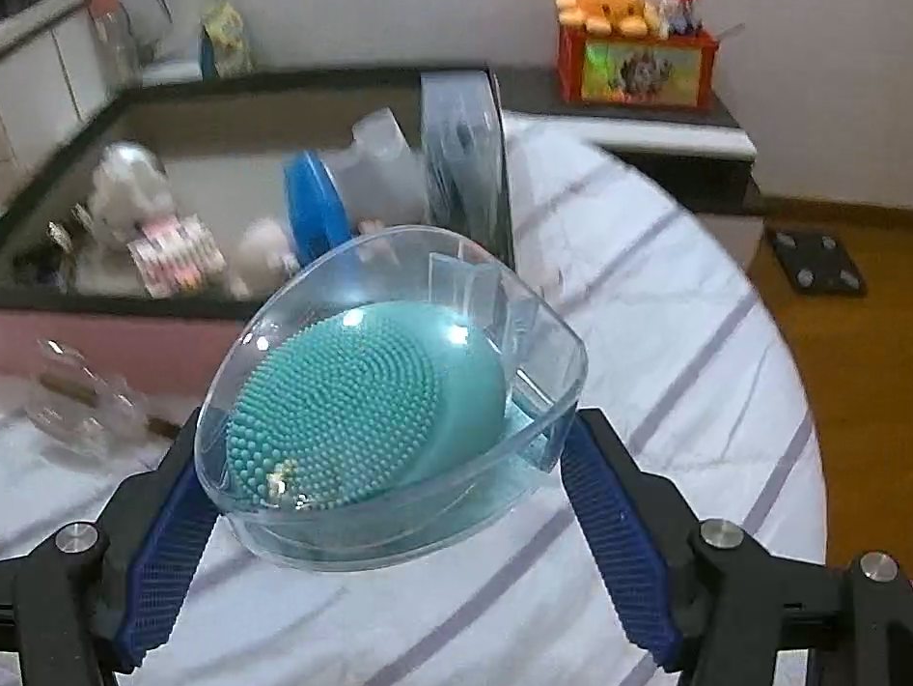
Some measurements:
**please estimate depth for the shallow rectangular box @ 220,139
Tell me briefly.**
About 41.7 centimetres.

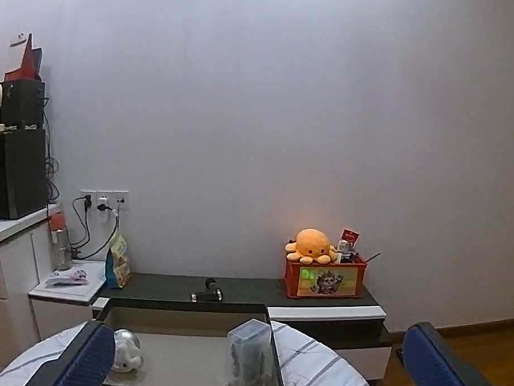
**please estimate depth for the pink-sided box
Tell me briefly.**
About 49.4 centimetres.

